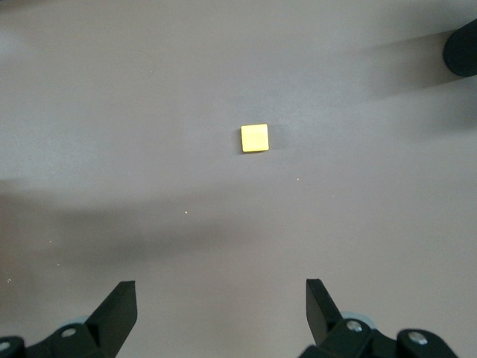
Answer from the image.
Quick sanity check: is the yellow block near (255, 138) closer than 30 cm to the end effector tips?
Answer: No.
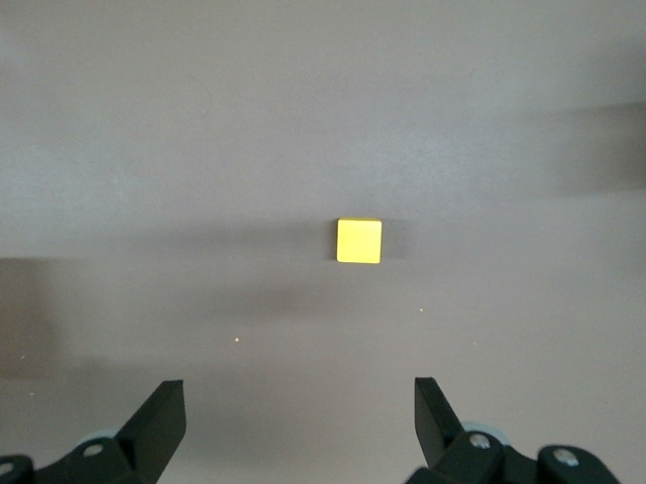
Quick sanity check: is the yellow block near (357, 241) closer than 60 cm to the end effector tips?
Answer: Yes.
